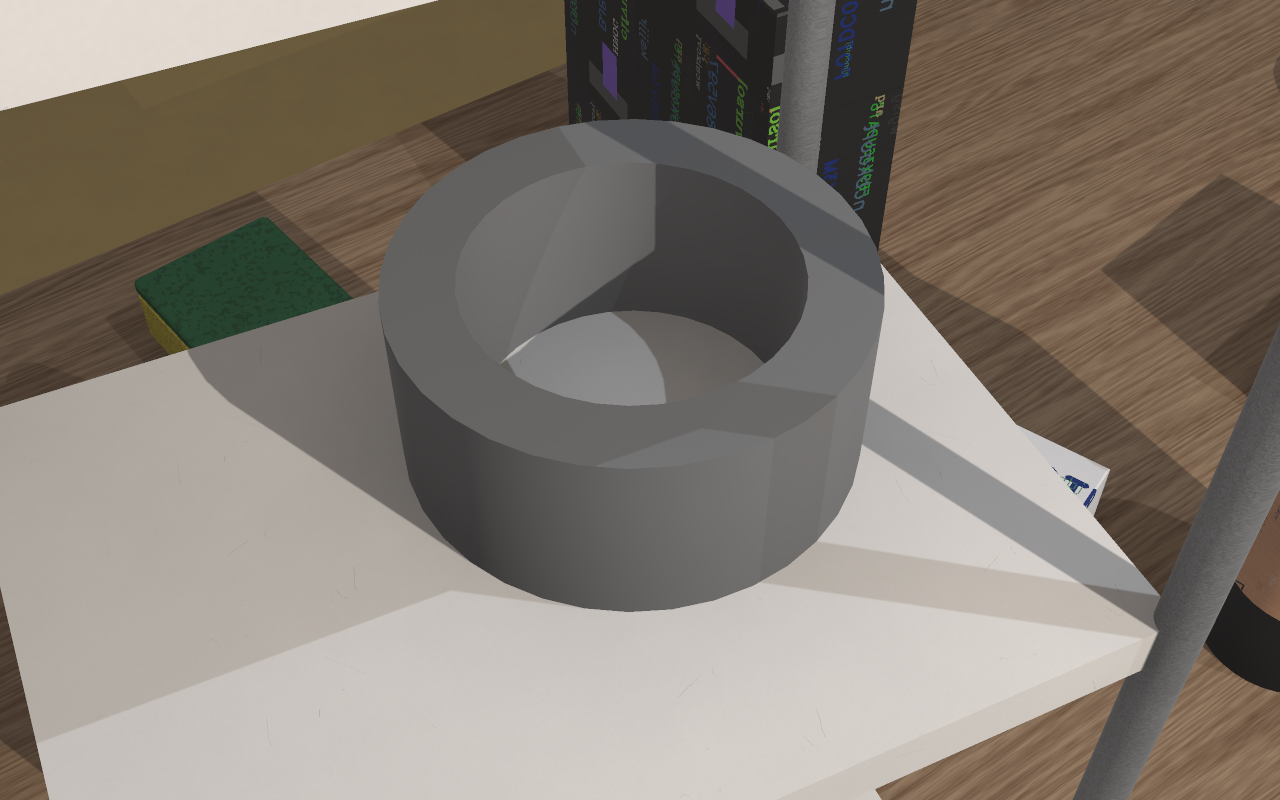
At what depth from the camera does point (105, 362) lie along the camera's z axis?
2.271 ft

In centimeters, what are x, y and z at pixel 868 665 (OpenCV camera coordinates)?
(4.8, 5.5, 32.3)

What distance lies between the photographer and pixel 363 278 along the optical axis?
729mm

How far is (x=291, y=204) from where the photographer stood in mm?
765

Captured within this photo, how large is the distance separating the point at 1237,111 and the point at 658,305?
0.542 metres

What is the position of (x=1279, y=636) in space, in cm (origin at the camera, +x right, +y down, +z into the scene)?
(23.1, 8.5, 55.8)

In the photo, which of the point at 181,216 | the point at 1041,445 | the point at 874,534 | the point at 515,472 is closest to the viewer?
the point at 515,472

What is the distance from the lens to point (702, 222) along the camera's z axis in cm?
36.7

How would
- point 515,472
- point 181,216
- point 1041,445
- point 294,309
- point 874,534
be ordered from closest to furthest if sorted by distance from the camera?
point 515,472 < point 874,534 < point 1041,445 < point 294,309 < point 181,216

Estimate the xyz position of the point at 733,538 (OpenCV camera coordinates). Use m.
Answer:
(0.019, 0.029, 0.320)

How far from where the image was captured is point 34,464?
1.179 feet

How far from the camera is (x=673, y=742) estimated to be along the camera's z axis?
0.311 metres

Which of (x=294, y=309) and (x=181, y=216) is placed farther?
(x=181, y=216)

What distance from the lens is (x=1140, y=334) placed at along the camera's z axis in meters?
0.705

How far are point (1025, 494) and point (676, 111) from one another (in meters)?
0.326

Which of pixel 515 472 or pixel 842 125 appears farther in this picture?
pixel 842 125

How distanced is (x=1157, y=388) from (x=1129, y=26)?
0.281 metres

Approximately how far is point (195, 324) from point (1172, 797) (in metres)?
0.432

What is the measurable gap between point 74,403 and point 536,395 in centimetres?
13.2

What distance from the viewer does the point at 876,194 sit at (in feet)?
2.060

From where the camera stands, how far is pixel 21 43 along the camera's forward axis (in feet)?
0.423

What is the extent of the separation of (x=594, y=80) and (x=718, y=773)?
18.14 inches
